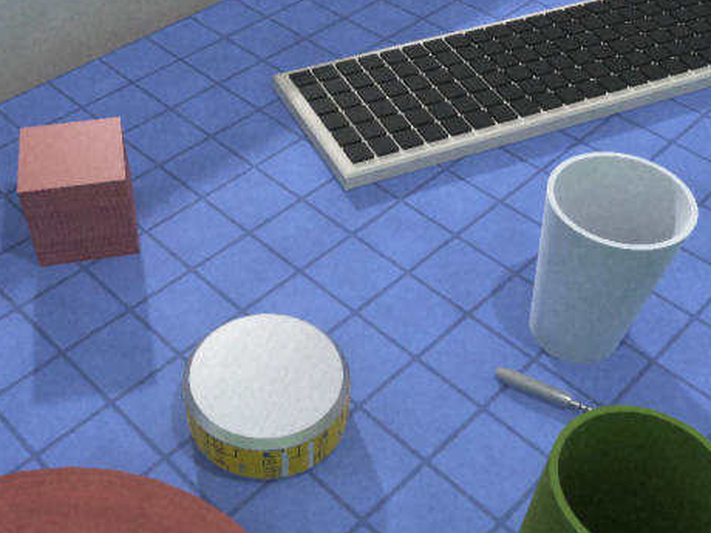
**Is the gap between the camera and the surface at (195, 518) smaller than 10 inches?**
Nope.

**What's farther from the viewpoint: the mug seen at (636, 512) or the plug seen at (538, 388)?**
The plug.

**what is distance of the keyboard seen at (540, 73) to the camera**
26 inches.

